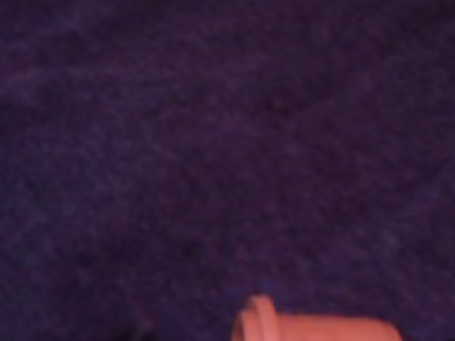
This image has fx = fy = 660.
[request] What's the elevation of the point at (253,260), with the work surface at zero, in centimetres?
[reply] 0.0
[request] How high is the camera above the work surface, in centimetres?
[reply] 13.5
